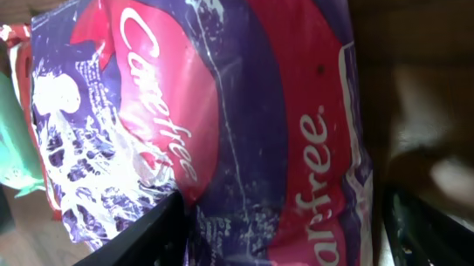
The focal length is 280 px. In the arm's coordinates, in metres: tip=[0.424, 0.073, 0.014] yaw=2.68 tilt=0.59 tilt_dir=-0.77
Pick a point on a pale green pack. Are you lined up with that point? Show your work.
Pale green pack: pixel (20, 166)
Spot straight below the gripper: (276, 211)
Error right in the image: about -0.263 m
Error up in the image: about -0.054 m, ignoring height (the point only appears above the landing spot because of the viewpoint)
Image right, in the arm's axes = (cos(yaw), sin(yaw)) = (cos(2.68), sin(2.68)) = (-0.895, 0.445)
Image up, in the arm's axes = (-sin(yaw), cos(yaw)) = (-0.445, -0.895)
Move = error right * image right + error up * image up = -0.263 * (-0.895, 0.445) + (-0.054) * (-0.445, -0.895) = (0.259, -0.069) m
Goal = tip + move = (0.424, 0.073) + (0.259, -0.069) = (0.683, 0.004) m
Length of the move = sqrt(0.259^2 + (-0.069)^2) = 0.268 m
Lined up (within 0.02 m)? 0.268 >= 0.02, so no
